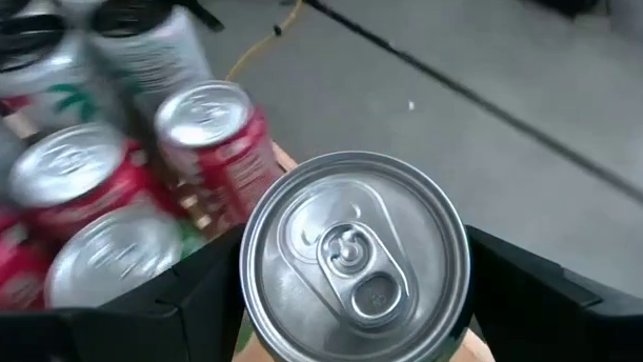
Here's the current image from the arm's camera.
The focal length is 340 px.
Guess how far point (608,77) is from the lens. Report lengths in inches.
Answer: 70.5
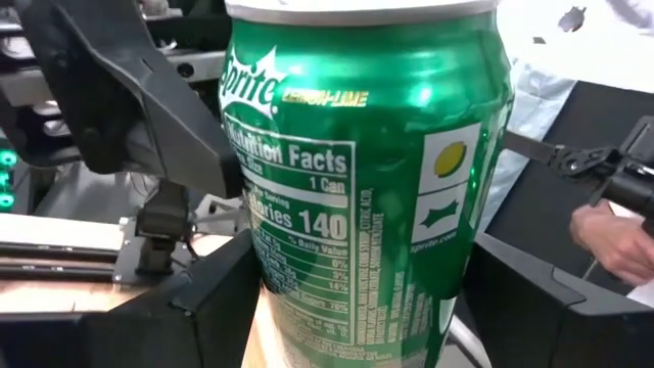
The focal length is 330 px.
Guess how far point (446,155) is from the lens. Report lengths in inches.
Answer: 2.4
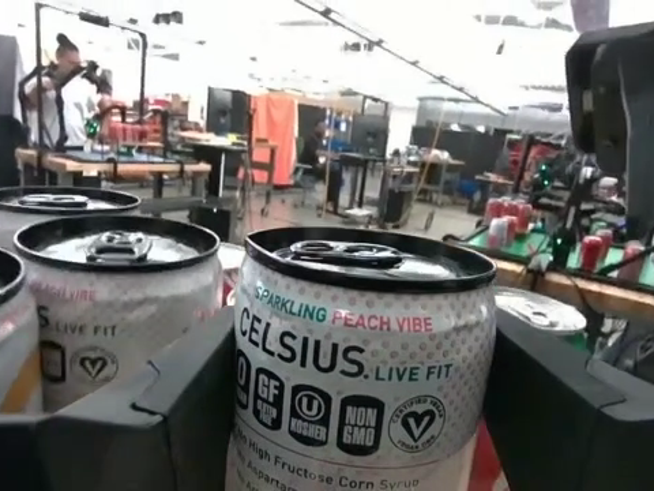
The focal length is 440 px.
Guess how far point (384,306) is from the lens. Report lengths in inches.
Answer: 2.8
